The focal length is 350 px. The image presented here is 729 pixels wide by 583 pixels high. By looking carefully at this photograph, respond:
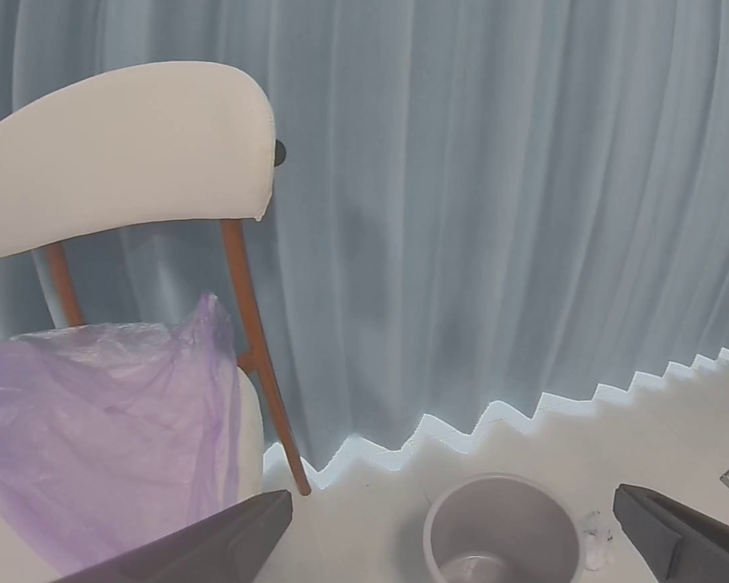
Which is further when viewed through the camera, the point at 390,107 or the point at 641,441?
the point at 641,441

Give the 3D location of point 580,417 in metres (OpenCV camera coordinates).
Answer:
(0.660, 0.390, 0.888)

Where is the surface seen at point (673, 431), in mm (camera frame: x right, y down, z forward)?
(935, 426, 735)

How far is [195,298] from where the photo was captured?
59.0cm

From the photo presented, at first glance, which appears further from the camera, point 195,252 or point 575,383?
point 575,383

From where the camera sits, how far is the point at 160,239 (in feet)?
1.732

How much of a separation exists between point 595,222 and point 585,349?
0.386 metres

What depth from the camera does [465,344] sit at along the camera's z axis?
75.2cm

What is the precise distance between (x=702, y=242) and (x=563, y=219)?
1.768ft

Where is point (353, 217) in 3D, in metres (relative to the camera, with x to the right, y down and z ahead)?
(-0.021, -0.132, 0.623)

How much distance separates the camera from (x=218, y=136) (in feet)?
1.156

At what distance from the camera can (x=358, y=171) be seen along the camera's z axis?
57.9 centimetres

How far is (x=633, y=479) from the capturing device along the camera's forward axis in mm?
645

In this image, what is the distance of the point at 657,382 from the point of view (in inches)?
37.39

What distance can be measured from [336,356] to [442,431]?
390mm

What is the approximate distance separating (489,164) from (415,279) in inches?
10.36

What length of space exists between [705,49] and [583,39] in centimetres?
37.6

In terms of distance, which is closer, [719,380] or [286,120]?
[286,120]

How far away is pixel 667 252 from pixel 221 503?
1.065m

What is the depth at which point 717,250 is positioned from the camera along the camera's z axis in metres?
0.715

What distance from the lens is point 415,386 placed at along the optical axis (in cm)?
77.2
